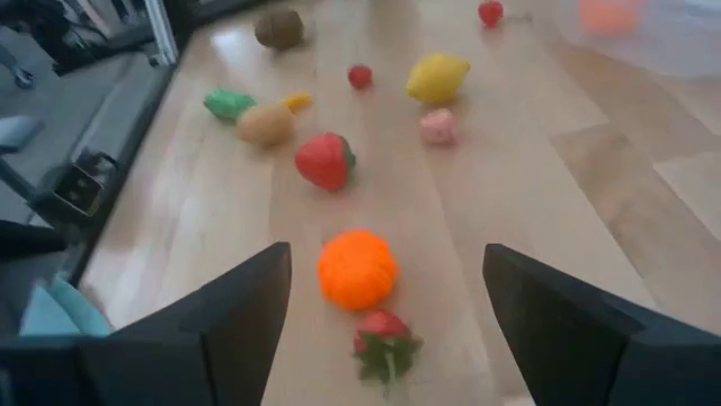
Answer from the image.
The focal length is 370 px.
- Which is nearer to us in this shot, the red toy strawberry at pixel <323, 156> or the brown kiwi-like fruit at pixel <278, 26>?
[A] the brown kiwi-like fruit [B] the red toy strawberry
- B
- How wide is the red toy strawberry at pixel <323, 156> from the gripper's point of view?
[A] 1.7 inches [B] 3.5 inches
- A
